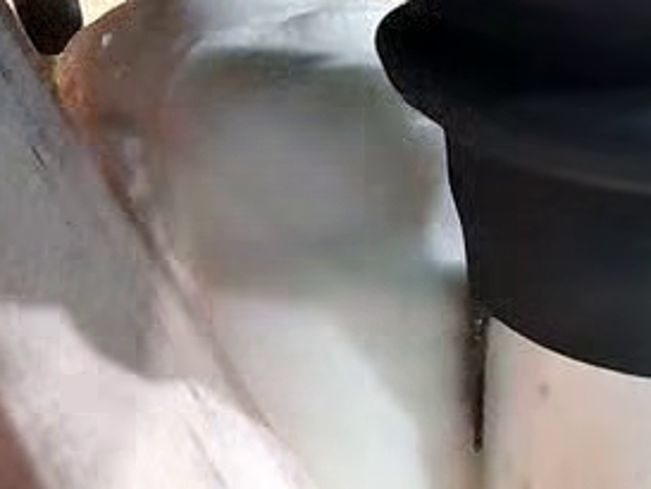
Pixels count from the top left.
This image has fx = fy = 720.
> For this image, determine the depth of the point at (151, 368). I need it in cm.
5.9 cm
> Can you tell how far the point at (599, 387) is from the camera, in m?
0.065 m
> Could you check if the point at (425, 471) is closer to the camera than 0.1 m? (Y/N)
Y
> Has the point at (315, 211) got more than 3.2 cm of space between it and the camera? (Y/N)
Y
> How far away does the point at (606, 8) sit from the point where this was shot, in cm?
5.0 cm
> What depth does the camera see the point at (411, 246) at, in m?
0.073 m
